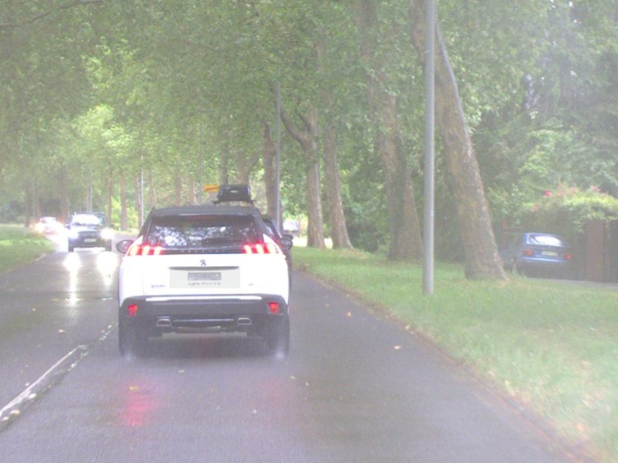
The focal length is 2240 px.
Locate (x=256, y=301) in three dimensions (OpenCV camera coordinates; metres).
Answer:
(-0.51, 0.68, 22.01)

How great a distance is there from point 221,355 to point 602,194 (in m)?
45.1

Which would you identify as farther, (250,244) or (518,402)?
(250,244)

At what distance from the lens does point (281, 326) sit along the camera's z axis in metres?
22.2

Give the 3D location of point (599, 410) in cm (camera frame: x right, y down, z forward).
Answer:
(200, 122, 1539)

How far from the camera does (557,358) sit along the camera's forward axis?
19203 mm

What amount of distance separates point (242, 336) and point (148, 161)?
196 cm

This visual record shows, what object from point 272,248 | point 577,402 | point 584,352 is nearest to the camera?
point 577,402

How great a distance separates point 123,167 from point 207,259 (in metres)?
1.24

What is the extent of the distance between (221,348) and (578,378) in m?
5.67

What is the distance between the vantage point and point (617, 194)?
216 feet

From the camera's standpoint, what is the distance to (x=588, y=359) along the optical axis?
1987 centimetres

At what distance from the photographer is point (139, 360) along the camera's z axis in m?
21.6

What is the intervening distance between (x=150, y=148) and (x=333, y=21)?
40.0 metres

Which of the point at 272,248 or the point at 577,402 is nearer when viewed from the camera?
the point at 577,402

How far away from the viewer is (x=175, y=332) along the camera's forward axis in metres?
22.1

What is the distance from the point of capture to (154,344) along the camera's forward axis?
21961 millimetres

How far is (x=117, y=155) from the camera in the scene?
21992 millimetres

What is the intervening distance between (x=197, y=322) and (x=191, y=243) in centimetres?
80

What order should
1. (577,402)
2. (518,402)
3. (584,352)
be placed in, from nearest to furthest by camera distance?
(577,402)
(518,402)
(584,352)

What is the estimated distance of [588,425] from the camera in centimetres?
1478

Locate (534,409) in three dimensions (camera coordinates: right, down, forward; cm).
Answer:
(168, 132, 1671)

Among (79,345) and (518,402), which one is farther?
(79,345)
